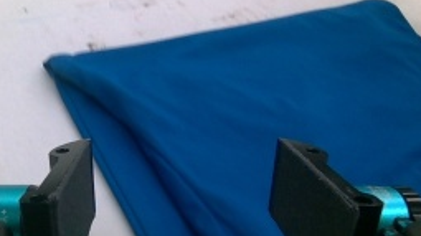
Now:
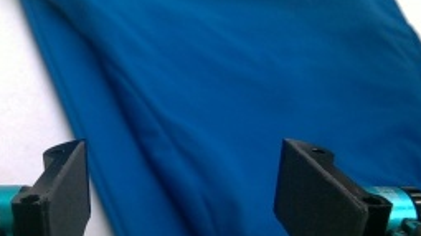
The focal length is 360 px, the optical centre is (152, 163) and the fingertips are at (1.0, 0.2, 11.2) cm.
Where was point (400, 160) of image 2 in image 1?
out of view
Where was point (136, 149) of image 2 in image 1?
[180, 222]
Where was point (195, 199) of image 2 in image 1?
out of view
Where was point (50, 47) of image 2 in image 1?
[93, 137]
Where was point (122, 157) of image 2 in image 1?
[170, 232]
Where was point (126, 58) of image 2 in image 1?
[155, 134]
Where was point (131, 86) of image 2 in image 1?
[166, 162]
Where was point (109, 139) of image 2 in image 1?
[156, 216]
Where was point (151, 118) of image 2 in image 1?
[189, 191]
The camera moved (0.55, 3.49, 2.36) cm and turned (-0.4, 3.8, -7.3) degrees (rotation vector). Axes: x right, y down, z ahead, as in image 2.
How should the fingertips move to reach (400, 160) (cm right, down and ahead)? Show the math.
Same point in image 1: out of view, so can't triangulate
Depth by eye ≈ 21.3 cm
Right of the camera ≈ 14.9 cm
Down from the camera ≈ -0.2 cm
From the fingertips = (right, down, depth) - fingertips = (14.9, -0.2, 21.3) - (1.0, 0.2, 11.2) = (13.9, -0.4, 10.1) cm
Would the fingertips close on that exact spot? no
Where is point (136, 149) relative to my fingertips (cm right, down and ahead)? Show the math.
Same point in image 1: (180, 222)
Lens distortion: small
With the camera's turn undone = (180, 222) rotated by (0.4, -3.8, 7.3) degrees = (149, 221)
Parallax in y = 221 - 149 = 72 px
Pixels from centre = 221 - 163 = 58 px
Depth = (focal length × move down - pixels from centre × move ahead) / parallax = (360 × 3.49 - 58 × 2.36) / 72 = (1256.4 - 136.88) / 72 = 1119.52 / 72 = 15.5 cm
Right of the camera = (x - centre x) × depth / focal length = (136 - 152) × 15.5 / 360 = -0.7 cm
Down from the camera = (y - centre y) × depth / focal length = (149 - 163) × 15.5 / 360 = -0.6 cm
From the fingertips = (right, down, depth) - fingertips = (-0.7, -0.6, 15.5) - (1.0, 0.2, 11.2) = (-1.7, -0.8, 4.3) cm
Would the fingertips close on that exact spot? no
